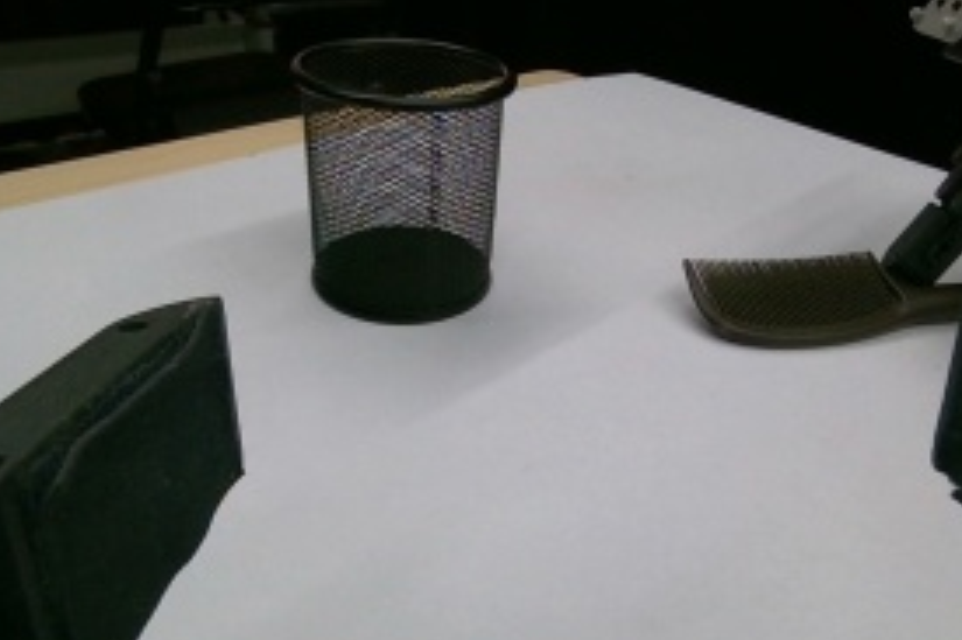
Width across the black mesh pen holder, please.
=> 7.4 cm
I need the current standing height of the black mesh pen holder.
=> 10.0 cm
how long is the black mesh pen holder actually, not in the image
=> 12.6 cm
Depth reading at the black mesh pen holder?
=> 28.0 cm
